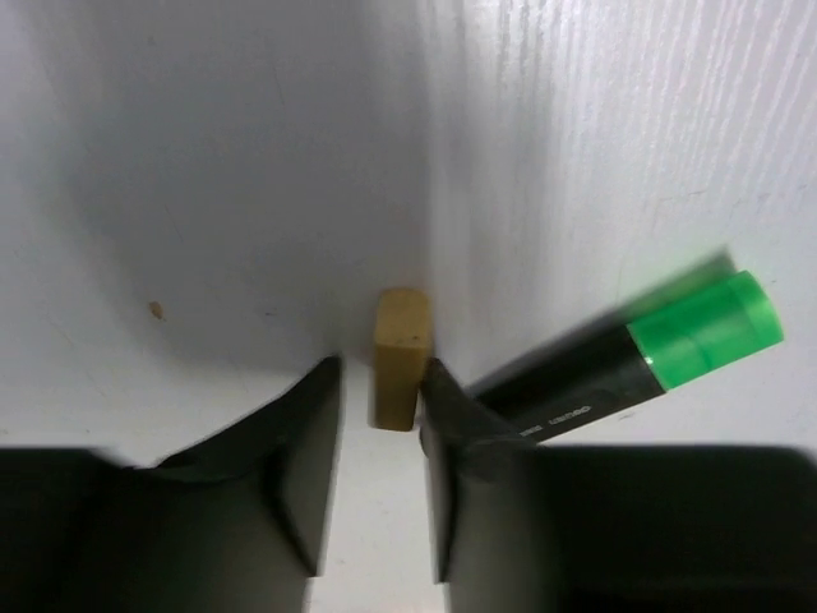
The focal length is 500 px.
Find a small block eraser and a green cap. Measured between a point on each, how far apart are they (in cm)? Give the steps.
Small block eraser: pixel (401, 350), depth ≈ 12.0 cm
Green cap: pixel (709, 330), depth ≈ 13.1 cm
Offset in the image plane ≈ 8.1 cm
Depth offset = 13.1 - 12.0 = 1.1 cm
Distance = √(offset in the image plane² + depth offset²) = √(8.1² + 1.1²) = 8.2 cm
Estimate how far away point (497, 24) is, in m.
0.094
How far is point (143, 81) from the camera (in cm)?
9.8
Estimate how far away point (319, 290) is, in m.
0.133
